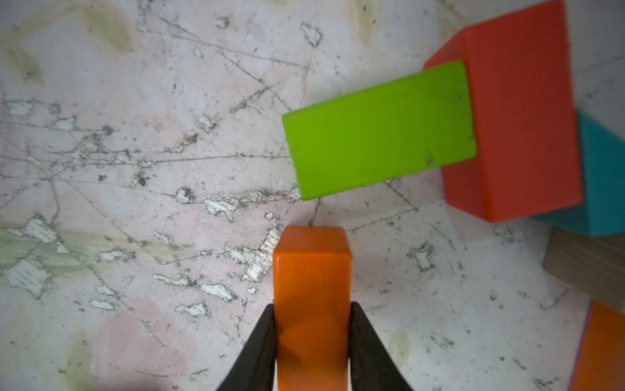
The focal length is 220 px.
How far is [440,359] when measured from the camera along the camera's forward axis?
11.6 cm

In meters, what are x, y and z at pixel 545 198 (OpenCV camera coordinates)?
(0.076, 0.002, 0.071)

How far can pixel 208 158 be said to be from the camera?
110mm

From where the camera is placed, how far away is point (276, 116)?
0.104m

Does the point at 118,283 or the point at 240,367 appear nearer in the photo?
the point at 240,367

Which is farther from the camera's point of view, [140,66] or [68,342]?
[68,342]

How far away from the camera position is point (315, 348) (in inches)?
3.34

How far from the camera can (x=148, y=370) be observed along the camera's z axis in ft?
0.438

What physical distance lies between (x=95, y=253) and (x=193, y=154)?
8.1cm

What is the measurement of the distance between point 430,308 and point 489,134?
0.274 ft

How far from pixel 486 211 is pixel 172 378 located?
184 millimetres

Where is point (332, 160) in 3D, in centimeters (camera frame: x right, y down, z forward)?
(0.8, -1.0, 7.5)

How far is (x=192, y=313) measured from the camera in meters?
0.125

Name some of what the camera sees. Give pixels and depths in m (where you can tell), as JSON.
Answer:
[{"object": "mat", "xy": [135, 170], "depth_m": 0.114}, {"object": "green block", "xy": [378, 132], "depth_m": 0.073}, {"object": "teal triangle", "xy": [606, 176]}, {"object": "tall red block", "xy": [513, 111], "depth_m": 0.068}, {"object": "plain-wood block", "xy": [588, 267]}, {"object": "orange block", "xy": [311, 267], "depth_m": 0.081}]

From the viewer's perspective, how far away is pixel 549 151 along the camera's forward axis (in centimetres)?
6.9

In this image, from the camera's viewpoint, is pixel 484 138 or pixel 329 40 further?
pixel 329 40

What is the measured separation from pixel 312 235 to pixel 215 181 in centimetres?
5.6

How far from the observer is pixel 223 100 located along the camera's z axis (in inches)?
4.12
